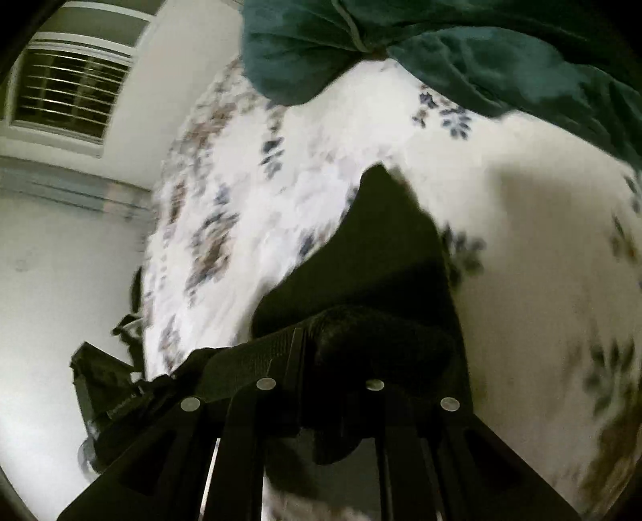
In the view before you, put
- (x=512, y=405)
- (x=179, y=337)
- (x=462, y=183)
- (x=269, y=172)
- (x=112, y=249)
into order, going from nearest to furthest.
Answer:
(x=512, y=405)
(x=462, y=183)
(x=269, y=172)
(x=179, y=337)
(x=112, y=249)

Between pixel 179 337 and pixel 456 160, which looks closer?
pixel 456 160

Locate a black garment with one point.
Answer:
(369,257)

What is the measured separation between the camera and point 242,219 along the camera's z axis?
331 mm

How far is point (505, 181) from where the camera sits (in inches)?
5.29

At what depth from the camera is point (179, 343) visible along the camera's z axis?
42.4 centimetres

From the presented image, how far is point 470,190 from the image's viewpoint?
6.00 inches

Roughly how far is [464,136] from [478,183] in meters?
0.047

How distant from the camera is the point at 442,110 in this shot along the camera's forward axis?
0.168m

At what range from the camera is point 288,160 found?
28.7 centimetres

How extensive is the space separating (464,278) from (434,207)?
0.059m

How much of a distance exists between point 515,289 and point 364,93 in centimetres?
25.2

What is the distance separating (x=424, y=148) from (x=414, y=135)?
19 millimetres

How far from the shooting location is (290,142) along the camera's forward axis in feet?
0.957

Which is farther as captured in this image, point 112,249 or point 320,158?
point 112,249

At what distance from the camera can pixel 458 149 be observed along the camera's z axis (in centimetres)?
15.9

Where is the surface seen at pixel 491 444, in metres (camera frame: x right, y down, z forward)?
(0.048, 0.048, 0.043)

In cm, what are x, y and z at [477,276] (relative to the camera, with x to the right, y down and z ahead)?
(10.8, 0.2, 14.4)
